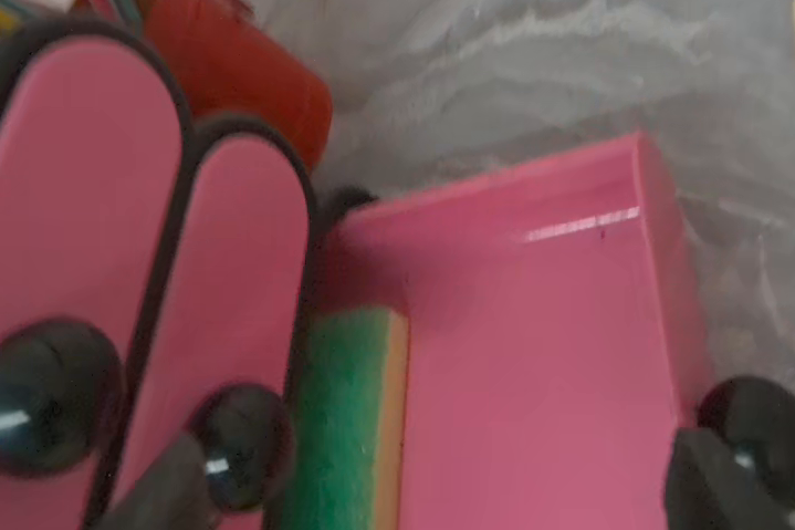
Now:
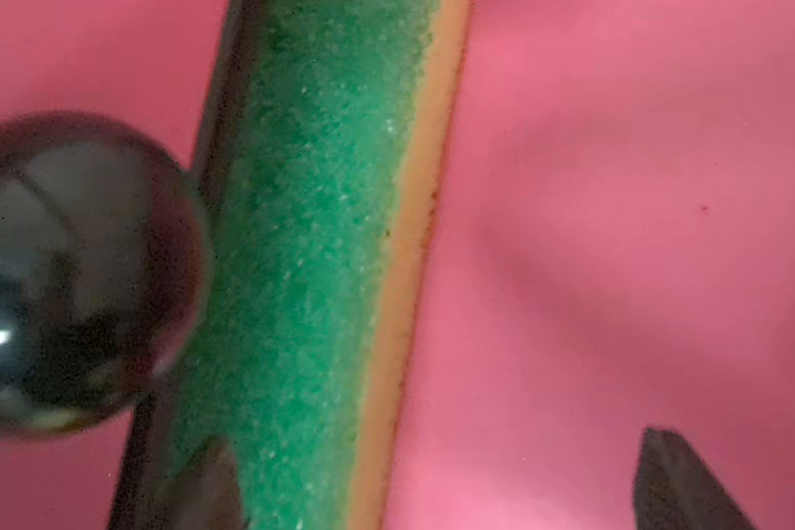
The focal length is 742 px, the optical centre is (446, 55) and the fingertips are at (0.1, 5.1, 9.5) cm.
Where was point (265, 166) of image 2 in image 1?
[306, 437]
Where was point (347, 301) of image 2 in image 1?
[357, 501]
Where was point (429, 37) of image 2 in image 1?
[386, 348]
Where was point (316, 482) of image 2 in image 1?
out of view
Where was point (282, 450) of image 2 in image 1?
out of view
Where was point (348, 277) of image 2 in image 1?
[356, 487]
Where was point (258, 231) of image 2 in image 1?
[306, 471]
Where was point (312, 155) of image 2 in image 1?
[331, 424]
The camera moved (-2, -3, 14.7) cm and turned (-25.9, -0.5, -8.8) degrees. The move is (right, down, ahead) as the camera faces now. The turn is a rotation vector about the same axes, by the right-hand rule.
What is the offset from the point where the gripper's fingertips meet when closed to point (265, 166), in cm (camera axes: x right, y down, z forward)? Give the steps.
In image 1: (306, 437)
Lens distortion: small, but non-square pixels can throw off triangulation
Depth by eye ≈ 14.3 cm
Right of the camera = (x - centre x) · depth / focal length = (265 - 446) · 14.3 / 742 = -3.5 cm
Down from the camera = (y - centre y) · depth / focal length = (166 - 55) · 14.3 / 742 = 2.1 cm
From the fingertips = (right, down, depth) - fingertips = (-3.5, 2.1, 14.3) - (0.1, 5.1, 9.5) = (-3.6, -3.0, 4.8) cm
Would closing now pinch that exact spot? no
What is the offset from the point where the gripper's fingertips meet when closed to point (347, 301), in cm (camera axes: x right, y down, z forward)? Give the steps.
In image 1: (357, 501)
Lens distortion: small, but non-square pixels can throw off triangulation
Depth by eye ≈ 13.3 cm
Right of the camera ≈ -1.8 cm
Down from the camera ≈ 4.1 cm
From the fingertips = (right, down, depth) - fingertips = (-1.8, 4.1, 13.3) - (0.1, 5.1, 9.5) = (-1.9, -1.0, 3.8) cm
Would closing now pinch that exact spot? no
